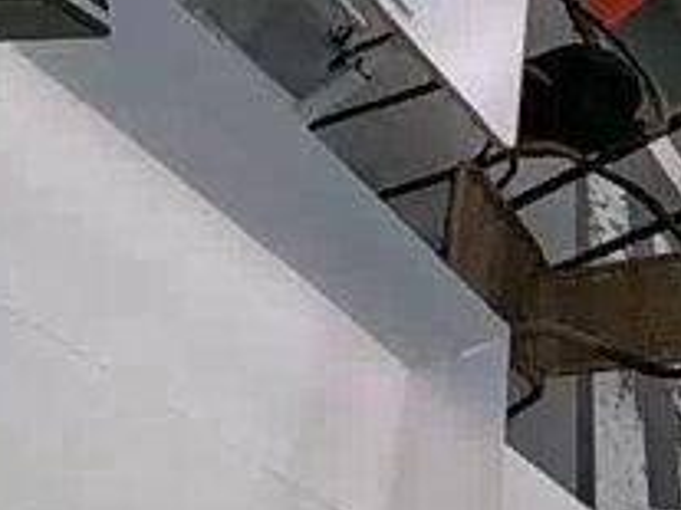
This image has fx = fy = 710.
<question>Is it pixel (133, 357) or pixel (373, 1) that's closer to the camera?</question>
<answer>pixel (133, 357)</answer>
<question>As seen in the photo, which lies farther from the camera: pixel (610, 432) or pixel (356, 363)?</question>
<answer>pixel (610, 432)</answer>
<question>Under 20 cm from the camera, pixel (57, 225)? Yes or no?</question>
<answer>no</answer>
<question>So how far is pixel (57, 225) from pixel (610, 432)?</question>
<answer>approximately 250.5 cm</answer>
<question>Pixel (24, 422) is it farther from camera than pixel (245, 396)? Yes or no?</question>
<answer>no</answer>
